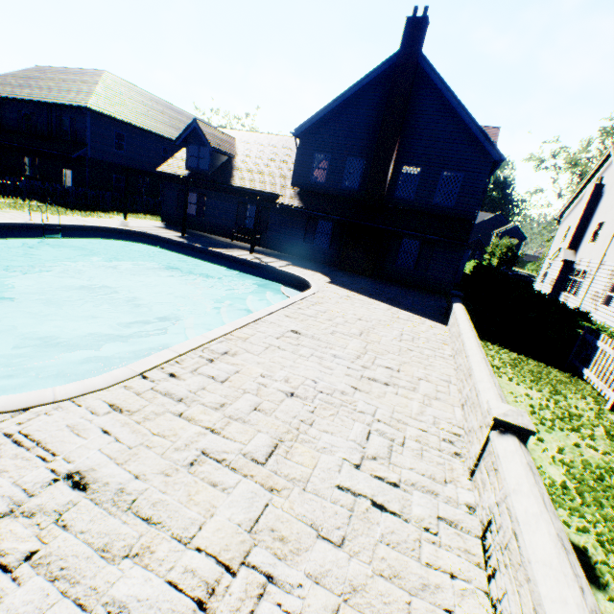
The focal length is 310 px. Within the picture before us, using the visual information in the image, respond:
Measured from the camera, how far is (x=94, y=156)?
968 inches

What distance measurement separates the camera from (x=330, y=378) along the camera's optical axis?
5633 millimetres

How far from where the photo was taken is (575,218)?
23.1 m

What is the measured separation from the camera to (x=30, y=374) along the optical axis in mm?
7875

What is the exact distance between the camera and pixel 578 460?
4.83 m

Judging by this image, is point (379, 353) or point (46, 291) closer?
point (379, 353)

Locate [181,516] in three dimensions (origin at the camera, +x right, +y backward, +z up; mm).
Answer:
(-1123, -2754, -1880)

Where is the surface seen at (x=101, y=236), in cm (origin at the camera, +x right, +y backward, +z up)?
(-1079, -1609, 370)

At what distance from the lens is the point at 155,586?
2.24m

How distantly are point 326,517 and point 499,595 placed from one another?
4.87 ft

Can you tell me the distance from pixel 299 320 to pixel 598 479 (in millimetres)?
6204

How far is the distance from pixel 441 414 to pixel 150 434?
444 centimetres

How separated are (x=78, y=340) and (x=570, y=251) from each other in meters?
30.4

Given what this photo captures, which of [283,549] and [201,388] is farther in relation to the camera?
[201,388]

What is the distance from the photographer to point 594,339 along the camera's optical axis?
8.27 metres

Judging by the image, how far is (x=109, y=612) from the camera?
2061 mm

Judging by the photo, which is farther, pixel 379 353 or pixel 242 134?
pixel 242 134

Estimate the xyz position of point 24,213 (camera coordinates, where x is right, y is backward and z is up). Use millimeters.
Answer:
(-14286, -15523, 4730)

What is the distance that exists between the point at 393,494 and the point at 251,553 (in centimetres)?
167

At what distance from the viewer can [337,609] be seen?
2324mm

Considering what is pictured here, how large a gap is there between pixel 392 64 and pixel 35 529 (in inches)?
788

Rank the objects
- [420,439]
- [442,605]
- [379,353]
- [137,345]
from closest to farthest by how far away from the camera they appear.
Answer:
[442,605] < [420,439] < [379,353] < [137,345]

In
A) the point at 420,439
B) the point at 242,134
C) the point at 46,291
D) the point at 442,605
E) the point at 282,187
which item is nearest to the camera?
the point at 442,605
